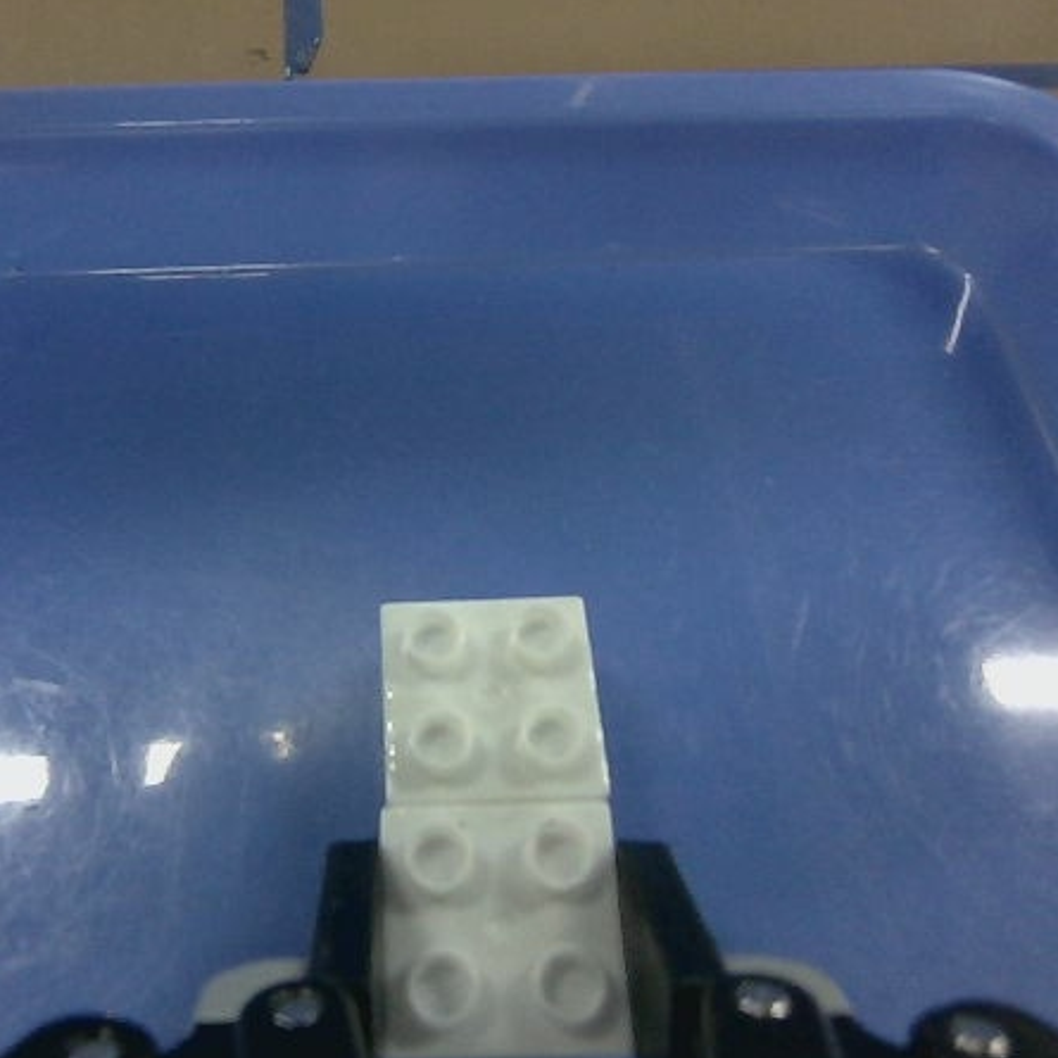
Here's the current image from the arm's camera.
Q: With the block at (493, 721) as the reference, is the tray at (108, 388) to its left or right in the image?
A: Left.
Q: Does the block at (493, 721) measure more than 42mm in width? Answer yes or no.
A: No.
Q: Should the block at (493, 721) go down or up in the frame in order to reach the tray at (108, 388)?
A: Up.
